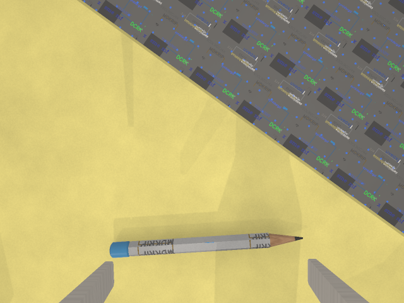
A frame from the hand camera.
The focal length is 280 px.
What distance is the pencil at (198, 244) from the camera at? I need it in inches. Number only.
6.9
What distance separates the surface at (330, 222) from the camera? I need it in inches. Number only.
7.1
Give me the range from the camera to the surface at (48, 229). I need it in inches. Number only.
7.4
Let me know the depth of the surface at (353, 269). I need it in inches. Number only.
7.1
